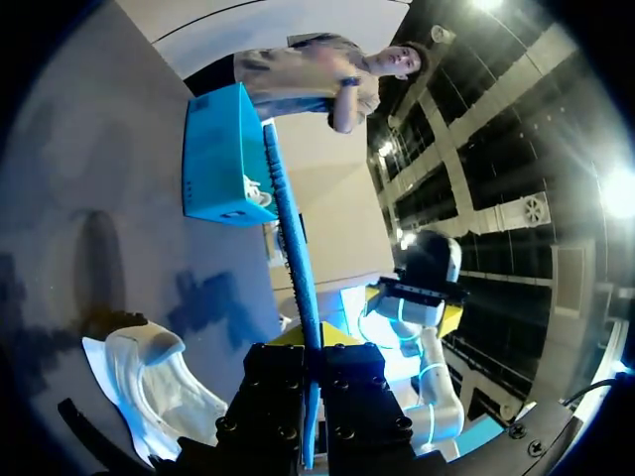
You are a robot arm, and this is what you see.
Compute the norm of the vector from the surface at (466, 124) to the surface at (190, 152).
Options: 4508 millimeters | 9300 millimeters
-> 4508 millimeters
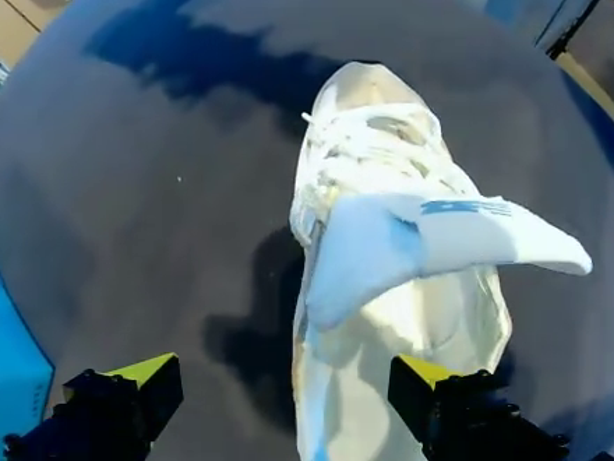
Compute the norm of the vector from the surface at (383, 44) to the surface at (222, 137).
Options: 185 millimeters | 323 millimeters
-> 185 millimeters
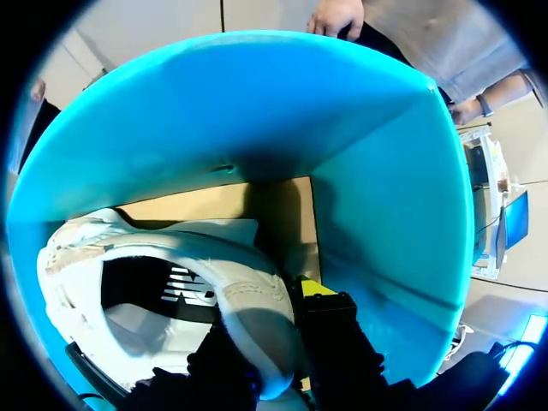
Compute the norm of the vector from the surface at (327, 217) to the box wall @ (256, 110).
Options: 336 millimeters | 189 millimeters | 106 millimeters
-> 106 millimeters
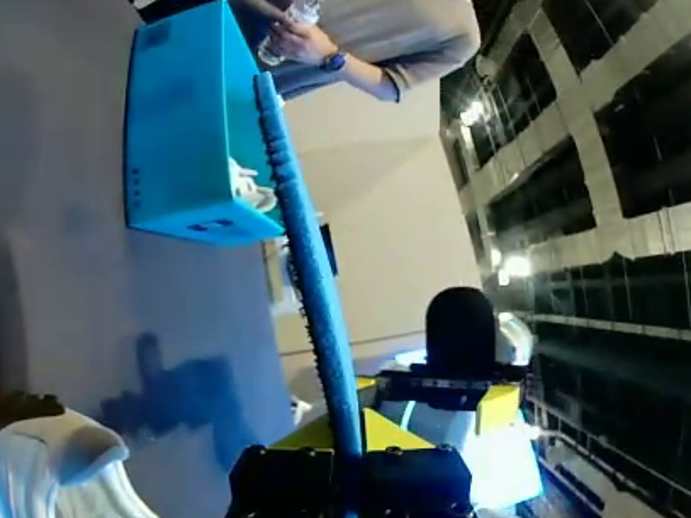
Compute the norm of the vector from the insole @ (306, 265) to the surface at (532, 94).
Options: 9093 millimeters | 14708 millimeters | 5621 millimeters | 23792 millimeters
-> 5621 millimeters
